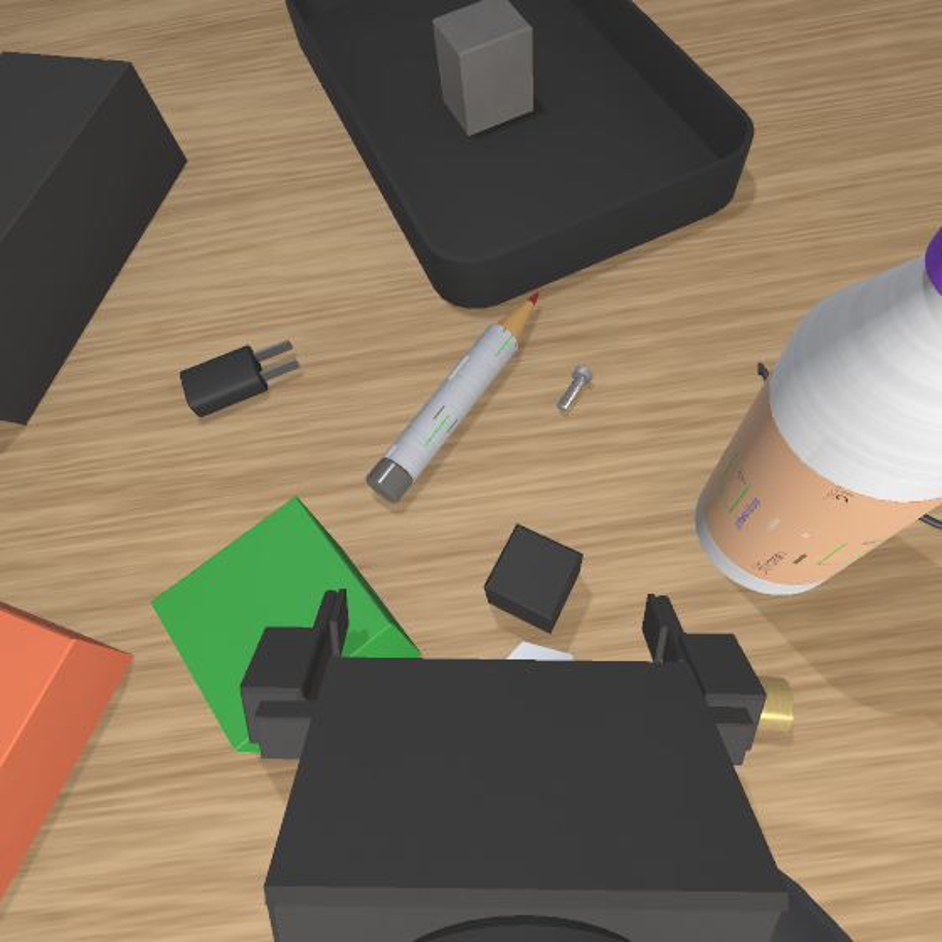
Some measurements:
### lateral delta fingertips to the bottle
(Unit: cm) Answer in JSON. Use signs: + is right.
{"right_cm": 8.3}

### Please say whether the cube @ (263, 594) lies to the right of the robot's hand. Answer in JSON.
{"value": false}

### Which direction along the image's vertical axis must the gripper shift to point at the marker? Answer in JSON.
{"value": "up"}

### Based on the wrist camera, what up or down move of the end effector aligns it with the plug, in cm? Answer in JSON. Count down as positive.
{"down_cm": -2.8}

